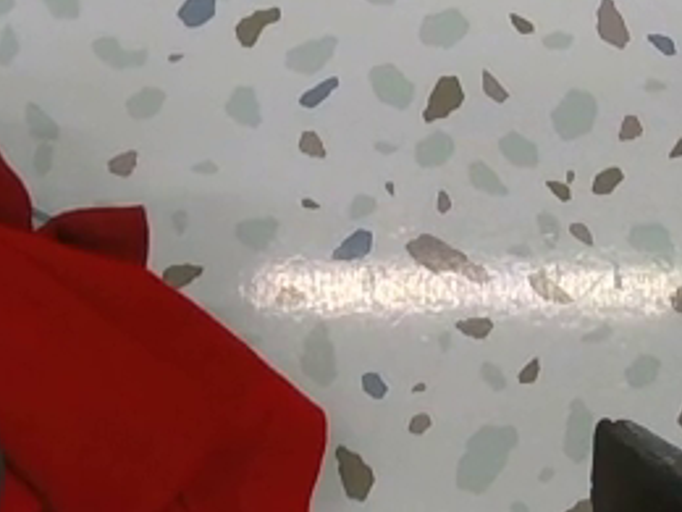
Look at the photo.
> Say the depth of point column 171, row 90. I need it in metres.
0.366 meters
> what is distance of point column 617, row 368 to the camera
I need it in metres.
0.367 meters
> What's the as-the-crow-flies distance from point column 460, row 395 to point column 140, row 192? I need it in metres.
0.132 meters
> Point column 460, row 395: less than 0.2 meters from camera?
Nope
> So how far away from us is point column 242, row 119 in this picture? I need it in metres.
0.367 meters
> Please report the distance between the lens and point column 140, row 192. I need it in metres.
0.358 meters
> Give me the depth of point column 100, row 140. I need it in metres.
0.360 meters
